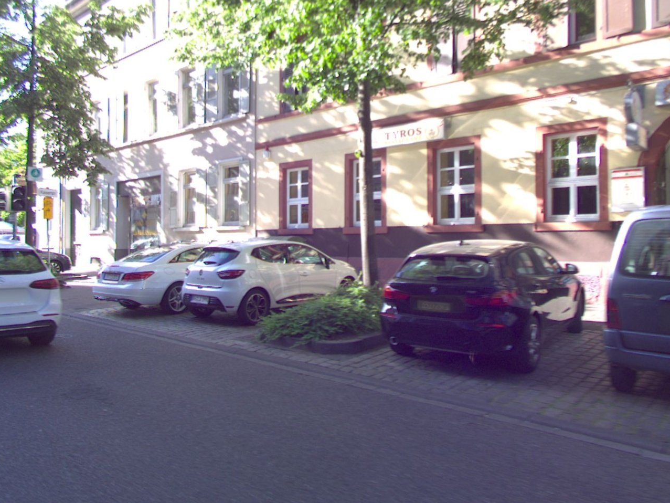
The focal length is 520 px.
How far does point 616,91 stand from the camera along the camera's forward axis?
1072cm

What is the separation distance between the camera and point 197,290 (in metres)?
9.26

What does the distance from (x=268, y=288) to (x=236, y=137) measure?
404 inches

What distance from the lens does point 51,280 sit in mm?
6299

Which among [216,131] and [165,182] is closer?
[216,131]

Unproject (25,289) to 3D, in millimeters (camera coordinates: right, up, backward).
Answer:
(-3645, -429, -6059)

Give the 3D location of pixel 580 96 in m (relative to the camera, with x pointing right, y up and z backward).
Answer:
(5.19, 3.20, -11.16)

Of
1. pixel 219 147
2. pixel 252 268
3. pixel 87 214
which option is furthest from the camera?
pixel 87 214

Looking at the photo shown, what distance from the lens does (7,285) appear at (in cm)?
590

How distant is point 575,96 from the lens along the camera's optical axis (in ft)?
36.7

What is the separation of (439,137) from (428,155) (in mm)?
570

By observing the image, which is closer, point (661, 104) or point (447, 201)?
point (661, 104)

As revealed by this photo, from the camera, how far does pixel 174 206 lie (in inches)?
816

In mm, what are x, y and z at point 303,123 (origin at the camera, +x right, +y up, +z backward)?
(-987, 3891, -16165)

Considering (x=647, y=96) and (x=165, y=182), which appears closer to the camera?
(x=647, y=96)

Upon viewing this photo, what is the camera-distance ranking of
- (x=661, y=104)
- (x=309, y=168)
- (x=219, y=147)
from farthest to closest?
1. (x=219, y=147)
2. (x=309, y=168)
3. (x=661, y=104)

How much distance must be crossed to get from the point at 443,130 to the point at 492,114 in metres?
1.26

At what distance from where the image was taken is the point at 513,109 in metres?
12.0

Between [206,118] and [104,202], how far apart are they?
8595mm

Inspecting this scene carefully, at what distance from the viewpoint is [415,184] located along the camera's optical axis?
13681 mm

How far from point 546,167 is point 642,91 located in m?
2.26

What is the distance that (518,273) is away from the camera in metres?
6.02

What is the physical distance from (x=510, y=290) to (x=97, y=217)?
80.4 ft
